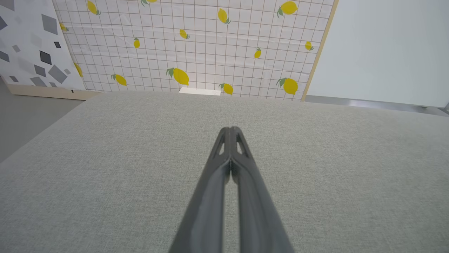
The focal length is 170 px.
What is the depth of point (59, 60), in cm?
89.2
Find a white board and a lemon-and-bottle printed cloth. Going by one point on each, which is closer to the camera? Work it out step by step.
White board: at (384, 62), depth ≈ 100.6 cm
Lemon-and-bottle printed cloth: at (236, 46), depth ≈ 81.8 cm
Comparison: 81.8 < 100.6
Closer: lemon-and-bottle printed cloth
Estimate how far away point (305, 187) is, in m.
0.22
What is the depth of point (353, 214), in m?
0.19
